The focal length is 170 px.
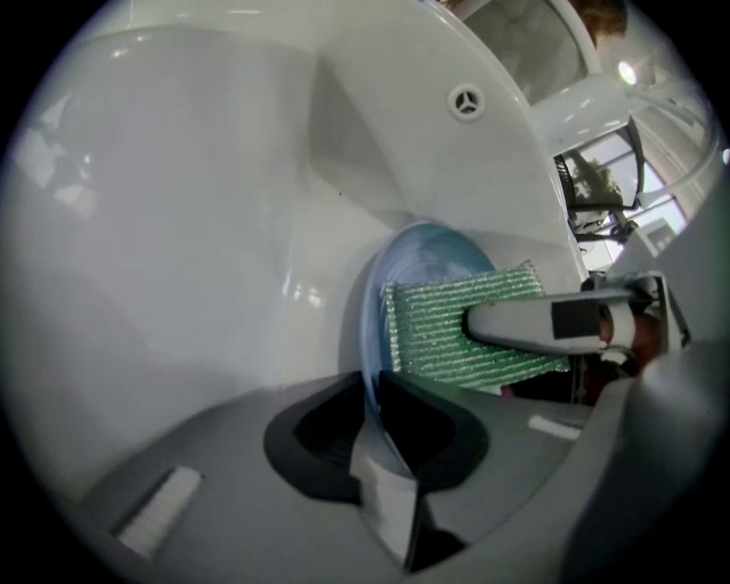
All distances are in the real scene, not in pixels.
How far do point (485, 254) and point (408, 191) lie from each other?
5.48 inches

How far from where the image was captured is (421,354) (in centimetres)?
10.4

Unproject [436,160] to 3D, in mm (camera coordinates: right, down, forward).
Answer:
(55, -105, 113)

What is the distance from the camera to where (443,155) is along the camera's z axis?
0.358ft

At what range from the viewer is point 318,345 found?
9.7cm

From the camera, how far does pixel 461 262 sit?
0.19 meters

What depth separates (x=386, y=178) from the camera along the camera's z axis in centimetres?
12.8

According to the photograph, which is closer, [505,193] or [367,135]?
[367,135]

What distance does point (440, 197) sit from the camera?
0.14 metres

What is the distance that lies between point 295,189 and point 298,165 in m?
0.02

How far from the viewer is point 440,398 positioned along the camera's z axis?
0.06 m

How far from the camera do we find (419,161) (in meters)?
0.12

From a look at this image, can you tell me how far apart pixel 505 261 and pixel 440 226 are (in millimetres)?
150

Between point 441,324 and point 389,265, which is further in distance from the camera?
point 389,265

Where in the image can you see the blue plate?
(368, 332)

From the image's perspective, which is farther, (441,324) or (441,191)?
(441,191)

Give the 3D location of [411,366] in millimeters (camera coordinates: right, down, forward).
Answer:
(29, 51, 107)

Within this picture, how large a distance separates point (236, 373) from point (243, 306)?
0.03 metres
